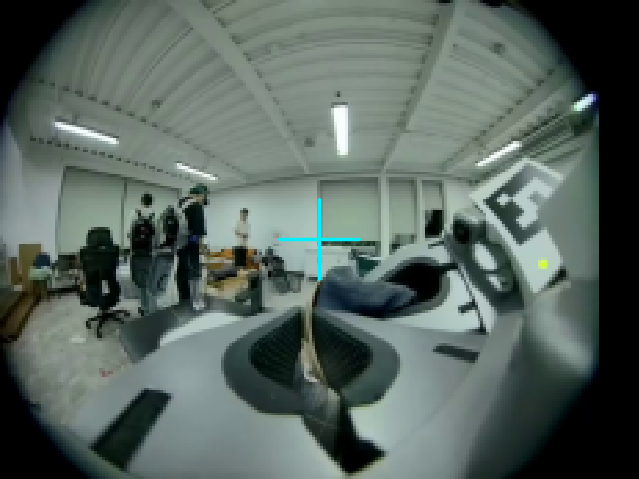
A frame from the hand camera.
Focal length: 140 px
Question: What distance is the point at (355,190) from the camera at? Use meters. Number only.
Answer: 3.52

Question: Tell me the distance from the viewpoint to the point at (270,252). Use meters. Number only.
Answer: 3.17

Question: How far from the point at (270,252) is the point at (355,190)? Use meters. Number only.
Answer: 2.69

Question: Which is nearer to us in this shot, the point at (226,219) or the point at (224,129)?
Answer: point at (224,129)

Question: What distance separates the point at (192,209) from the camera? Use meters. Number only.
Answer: 1.13

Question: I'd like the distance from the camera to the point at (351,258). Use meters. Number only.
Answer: 3.49

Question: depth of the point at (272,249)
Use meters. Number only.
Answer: 3.22

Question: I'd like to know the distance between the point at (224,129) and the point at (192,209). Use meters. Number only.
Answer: 1.80

